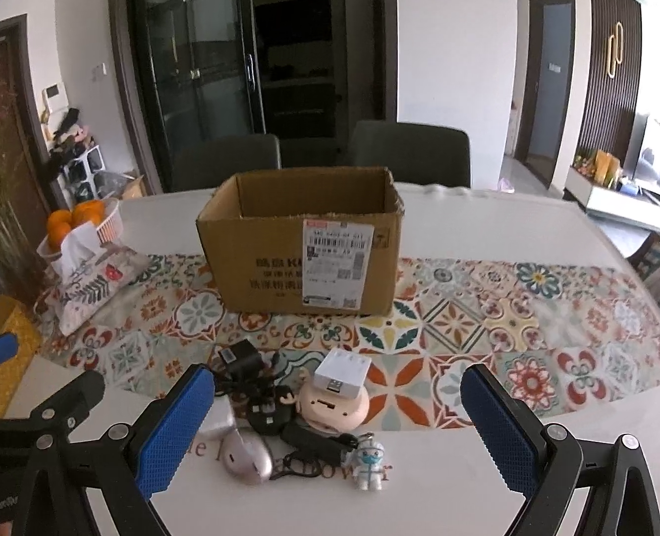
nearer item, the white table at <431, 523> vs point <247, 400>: The white table at <431, 523>
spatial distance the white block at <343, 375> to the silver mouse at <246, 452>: 12.2 cm
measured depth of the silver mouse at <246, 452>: 24.3 cm
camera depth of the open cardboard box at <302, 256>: 34.5 cm
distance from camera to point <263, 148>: 77.7 cm
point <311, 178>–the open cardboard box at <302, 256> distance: 14.8 cm
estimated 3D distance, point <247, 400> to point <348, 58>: 166.9 cm
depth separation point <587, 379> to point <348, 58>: 108.6 cm
